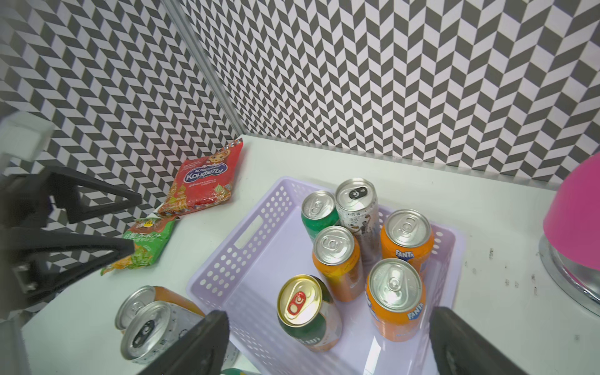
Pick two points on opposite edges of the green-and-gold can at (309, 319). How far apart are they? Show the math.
True span ≈ 10.6 cm
Endpoints: (290, 279), (325, 350)
Span in the image = √((325 - 290)² + (350 - 279)²) = 79 px
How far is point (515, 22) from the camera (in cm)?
29.1
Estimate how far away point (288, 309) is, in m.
0.237
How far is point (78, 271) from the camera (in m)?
0.193
